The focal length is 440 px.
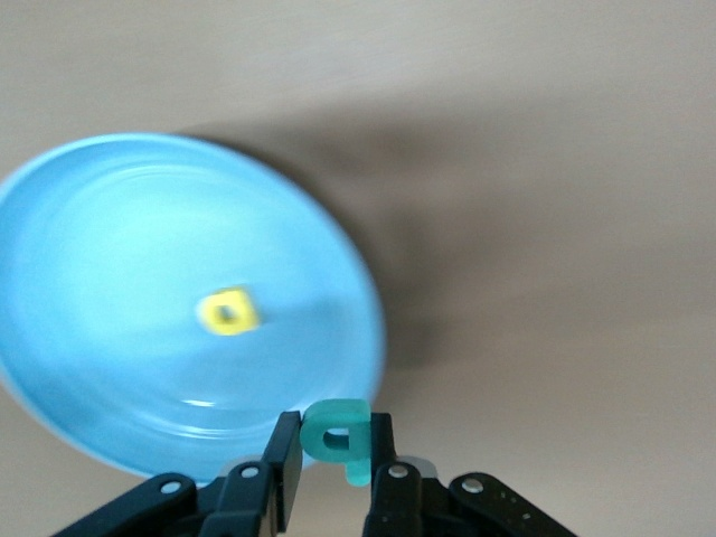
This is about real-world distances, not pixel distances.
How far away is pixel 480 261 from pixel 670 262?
0.320 ft

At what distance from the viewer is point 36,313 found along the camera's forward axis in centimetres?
22.2

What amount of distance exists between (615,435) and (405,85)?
0.788 ft

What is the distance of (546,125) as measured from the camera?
0.195 m

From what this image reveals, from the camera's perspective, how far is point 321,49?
18.5cm

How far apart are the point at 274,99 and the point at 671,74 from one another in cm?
17.3

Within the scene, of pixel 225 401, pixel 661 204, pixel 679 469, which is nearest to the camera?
pixel 661 204

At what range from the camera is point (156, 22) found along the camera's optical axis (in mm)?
182

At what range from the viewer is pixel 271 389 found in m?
0.245

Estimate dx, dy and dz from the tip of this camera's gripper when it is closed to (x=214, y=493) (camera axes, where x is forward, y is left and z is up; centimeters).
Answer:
(-4.9, 2.9, 0.3)

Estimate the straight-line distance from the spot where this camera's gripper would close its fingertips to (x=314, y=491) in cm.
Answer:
15.0

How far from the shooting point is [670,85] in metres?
0.188

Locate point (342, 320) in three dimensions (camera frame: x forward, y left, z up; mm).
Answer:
(220, 9, -24)

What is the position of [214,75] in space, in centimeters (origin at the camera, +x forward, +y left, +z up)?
(18.9, 6.5, 8.7)

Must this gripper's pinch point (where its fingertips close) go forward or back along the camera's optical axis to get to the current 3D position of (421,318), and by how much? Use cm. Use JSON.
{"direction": "forward", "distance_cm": 7.0}

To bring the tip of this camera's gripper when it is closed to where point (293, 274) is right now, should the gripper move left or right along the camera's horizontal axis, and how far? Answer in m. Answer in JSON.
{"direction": "left", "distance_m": 0.023}

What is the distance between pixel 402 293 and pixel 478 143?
83mm

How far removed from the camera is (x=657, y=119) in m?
0.193

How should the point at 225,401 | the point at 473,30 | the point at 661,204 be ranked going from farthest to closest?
1. the point at 225,401
2. the point at 661,204
3. the point at 473,30

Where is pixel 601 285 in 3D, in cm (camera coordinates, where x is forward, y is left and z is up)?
(22.6, -12.5, -0.7)

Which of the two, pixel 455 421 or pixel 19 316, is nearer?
pixel 19 316

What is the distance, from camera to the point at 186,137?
0.655ft

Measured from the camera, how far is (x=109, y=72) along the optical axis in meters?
0.190

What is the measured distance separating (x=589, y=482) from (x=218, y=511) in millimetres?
271

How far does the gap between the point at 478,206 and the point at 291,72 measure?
10.6 cm

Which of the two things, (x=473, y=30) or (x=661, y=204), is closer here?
(x=473, y=30)
